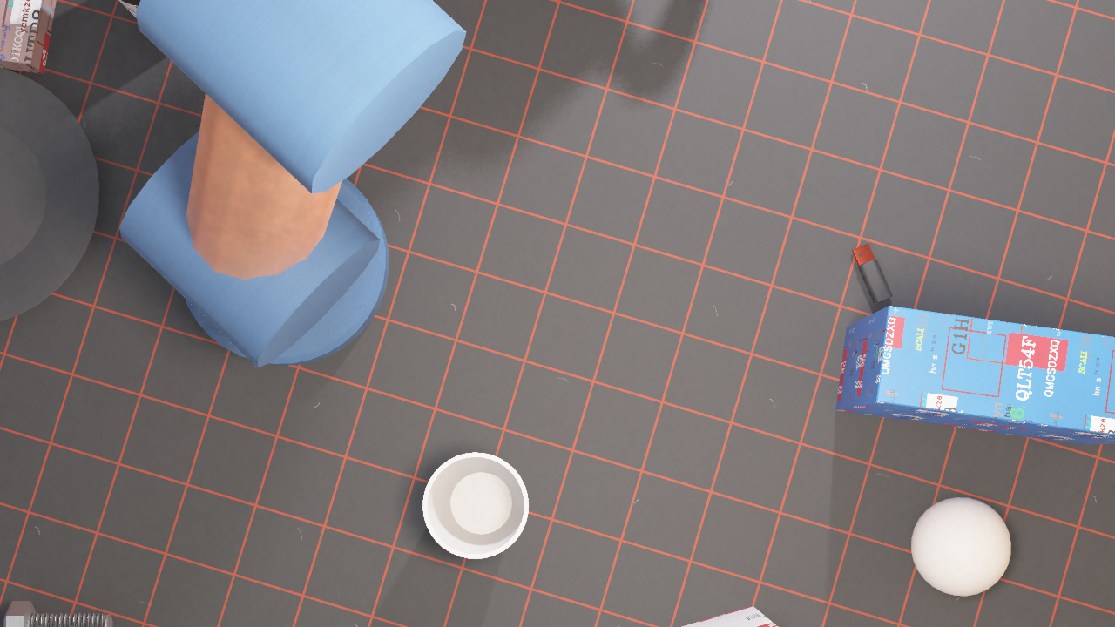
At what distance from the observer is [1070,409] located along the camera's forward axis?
124.8 cm

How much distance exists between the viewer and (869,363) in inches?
51.30

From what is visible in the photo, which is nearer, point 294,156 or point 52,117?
point 294,156

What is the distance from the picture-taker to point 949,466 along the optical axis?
1445mm

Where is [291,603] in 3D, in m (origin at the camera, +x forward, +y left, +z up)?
(1.442, 0.185, -0.201)

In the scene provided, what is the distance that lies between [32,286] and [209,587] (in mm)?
244

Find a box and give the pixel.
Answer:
(980, 375)

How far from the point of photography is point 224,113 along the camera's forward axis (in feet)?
3.453

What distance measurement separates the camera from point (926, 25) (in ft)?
4.813

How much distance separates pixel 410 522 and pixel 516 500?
3.27 inches

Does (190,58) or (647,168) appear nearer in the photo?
(190,58)

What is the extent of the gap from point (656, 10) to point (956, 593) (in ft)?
1.493

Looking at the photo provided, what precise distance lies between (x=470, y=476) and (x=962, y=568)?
0.340 m

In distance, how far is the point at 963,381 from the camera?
1250 millimetres

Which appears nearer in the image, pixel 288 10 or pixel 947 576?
pixel 288 10

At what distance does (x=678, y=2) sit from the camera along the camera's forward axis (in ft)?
4.823

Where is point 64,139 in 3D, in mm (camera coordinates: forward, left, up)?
(1455, 346, 122)

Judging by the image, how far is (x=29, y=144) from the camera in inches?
57.57

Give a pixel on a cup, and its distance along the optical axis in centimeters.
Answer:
[476,505], 144.2 centimeters
